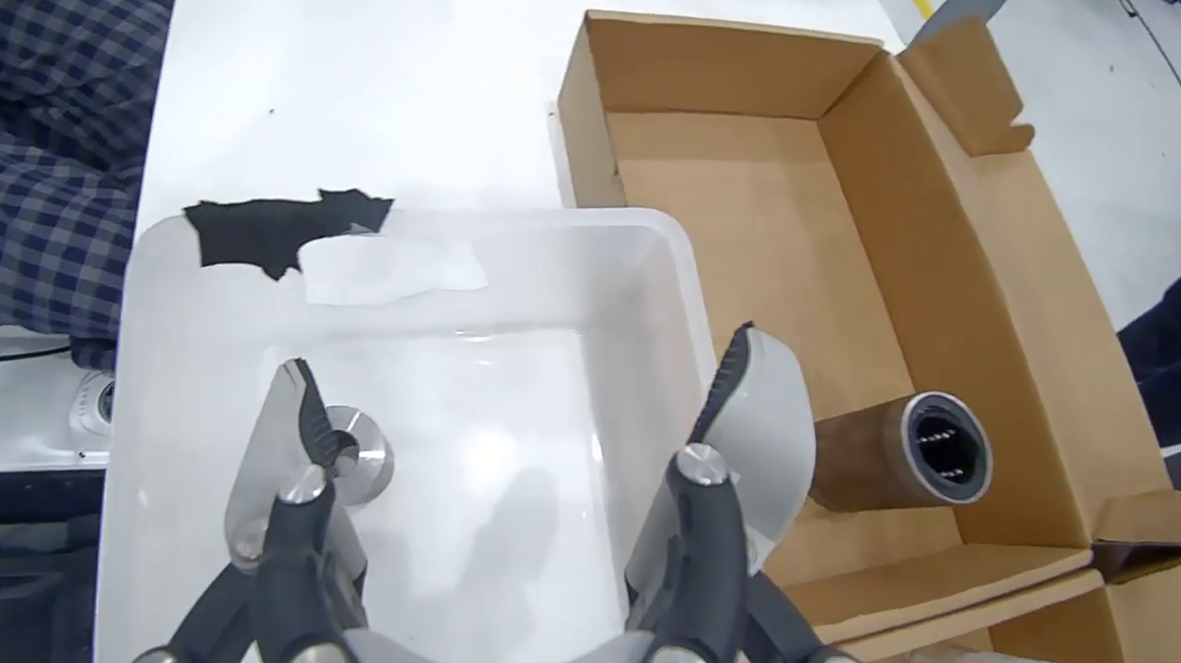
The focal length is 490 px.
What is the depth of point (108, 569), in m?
0.127
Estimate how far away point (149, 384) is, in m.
0.151
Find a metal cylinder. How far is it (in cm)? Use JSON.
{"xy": [902, 437], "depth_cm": 20.7}
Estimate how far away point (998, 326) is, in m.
0.251
